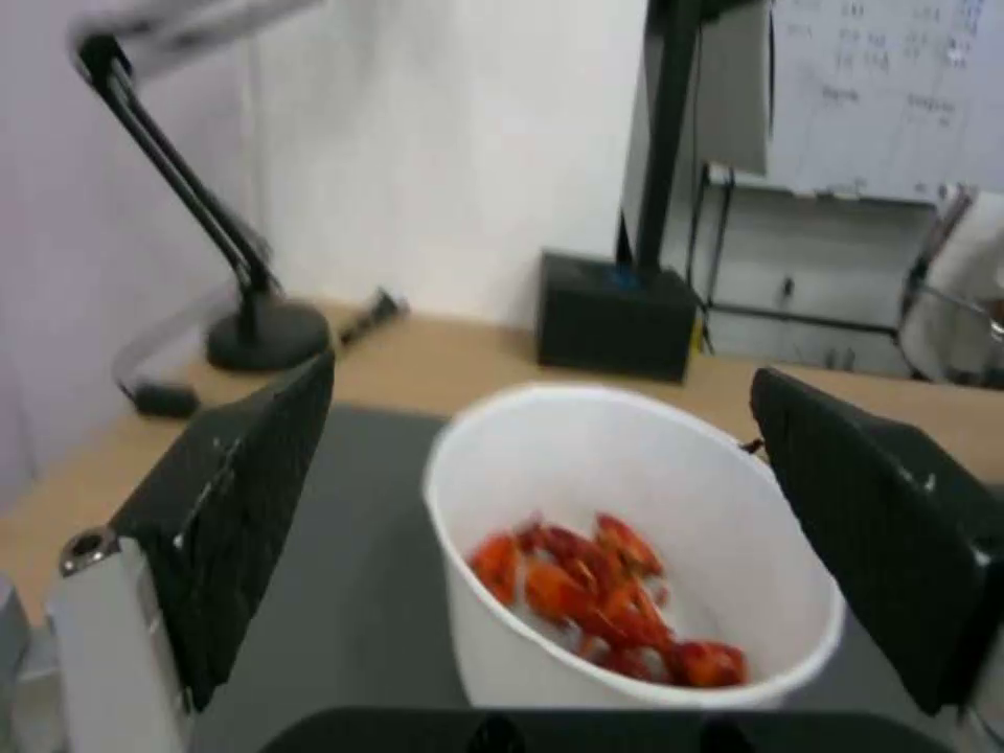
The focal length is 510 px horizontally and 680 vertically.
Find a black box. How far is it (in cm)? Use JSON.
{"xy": [605, 317], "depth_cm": 65.3}
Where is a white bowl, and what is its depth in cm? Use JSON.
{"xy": [566, 453], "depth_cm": 39.6}
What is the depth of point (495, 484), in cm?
37.4
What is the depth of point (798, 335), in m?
3.106
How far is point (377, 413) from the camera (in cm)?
55.3
